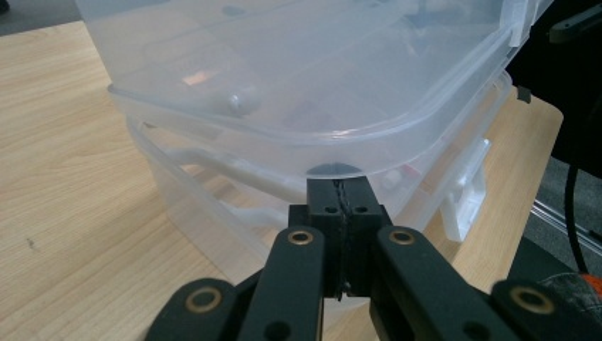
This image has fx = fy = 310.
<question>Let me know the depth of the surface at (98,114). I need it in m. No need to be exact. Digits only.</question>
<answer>0.32</answer>
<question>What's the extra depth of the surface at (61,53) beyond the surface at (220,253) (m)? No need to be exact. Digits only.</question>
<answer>0.15</answer>
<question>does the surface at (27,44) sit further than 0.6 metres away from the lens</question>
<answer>No.</answer>
